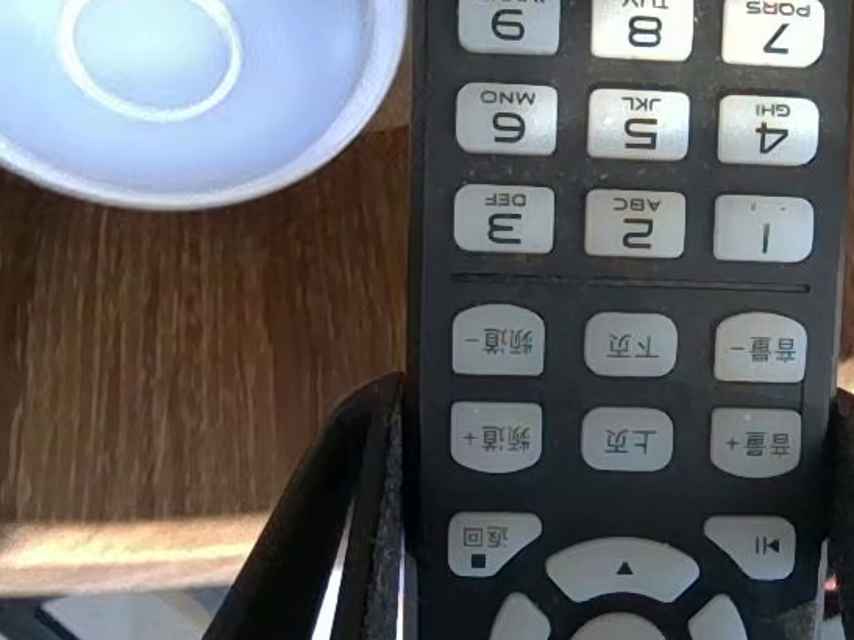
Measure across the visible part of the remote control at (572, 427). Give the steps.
Physical span ≈ 4.5 cm
Opposite edges: (408, 424), (824, 432)
Apparent span = √((824 - 408)² + (432 - 424)²) = 416 px
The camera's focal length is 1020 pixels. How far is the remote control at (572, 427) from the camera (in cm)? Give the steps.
Distance = focal length × physical span / apparent span = 1020 × 4.5 / 416 = 11.0 cm
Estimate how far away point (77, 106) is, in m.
0.159
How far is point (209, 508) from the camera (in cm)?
18.8
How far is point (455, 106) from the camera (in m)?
0.109
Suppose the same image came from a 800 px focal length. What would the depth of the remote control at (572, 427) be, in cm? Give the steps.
Distance = focal length × physical span / apparent span = 800 × 4.5 / 416 = 8.7 cm
